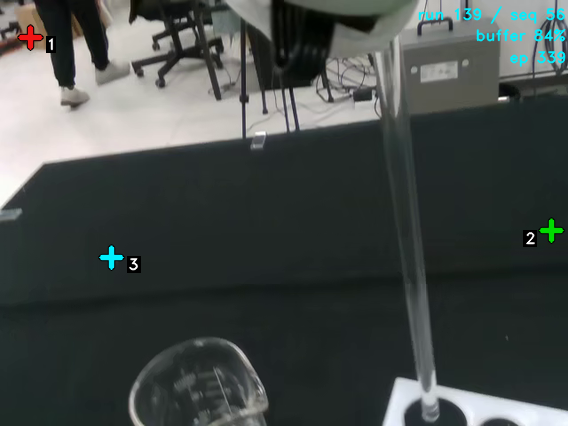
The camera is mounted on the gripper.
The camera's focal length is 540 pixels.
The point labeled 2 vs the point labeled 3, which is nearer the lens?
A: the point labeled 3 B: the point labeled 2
B
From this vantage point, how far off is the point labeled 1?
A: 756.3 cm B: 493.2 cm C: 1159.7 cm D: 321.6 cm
B
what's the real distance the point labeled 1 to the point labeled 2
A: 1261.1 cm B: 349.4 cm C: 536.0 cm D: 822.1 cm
C
